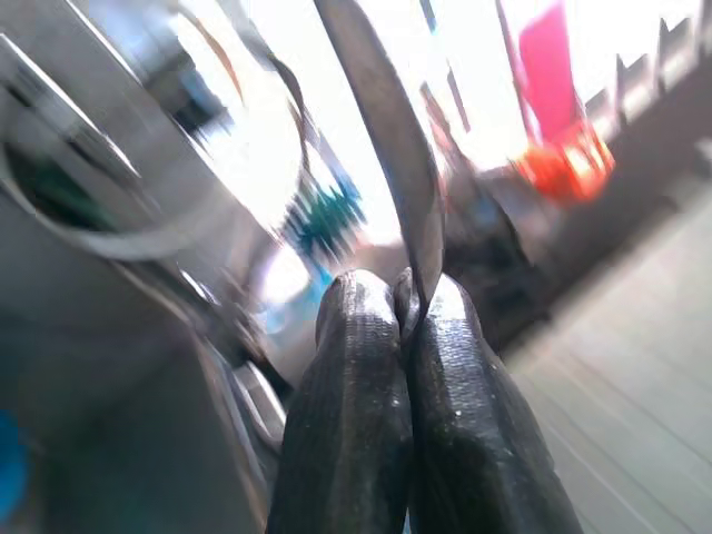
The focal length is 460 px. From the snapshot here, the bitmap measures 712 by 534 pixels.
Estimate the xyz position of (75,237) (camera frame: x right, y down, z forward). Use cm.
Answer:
(-24.5, -2.6, 37.9)

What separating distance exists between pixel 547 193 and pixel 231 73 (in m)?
0.350

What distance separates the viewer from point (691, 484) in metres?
0.497

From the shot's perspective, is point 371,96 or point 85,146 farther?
point 85,146

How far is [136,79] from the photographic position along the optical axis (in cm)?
39.6

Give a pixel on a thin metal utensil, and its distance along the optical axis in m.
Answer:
[384, 146], 0.062 m

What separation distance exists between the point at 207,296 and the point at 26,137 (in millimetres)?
225

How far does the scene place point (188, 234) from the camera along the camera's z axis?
1.604 ft

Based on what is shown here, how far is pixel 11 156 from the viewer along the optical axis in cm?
34.8

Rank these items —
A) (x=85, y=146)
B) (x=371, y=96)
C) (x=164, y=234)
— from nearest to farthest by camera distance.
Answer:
(x=371, y=96), (x=85, y=146), (x=164, y=234)

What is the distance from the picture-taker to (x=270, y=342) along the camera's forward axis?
0.501m

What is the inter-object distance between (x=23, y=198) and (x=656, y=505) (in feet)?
2.314

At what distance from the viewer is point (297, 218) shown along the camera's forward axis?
1.239ft

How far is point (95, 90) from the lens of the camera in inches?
15.16

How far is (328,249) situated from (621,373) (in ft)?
1.535

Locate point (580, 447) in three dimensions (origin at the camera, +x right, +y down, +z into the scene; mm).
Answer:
(298, 242, 587)

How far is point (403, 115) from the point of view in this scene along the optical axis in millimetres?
61

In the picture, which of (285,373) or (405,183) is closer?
(405,183)
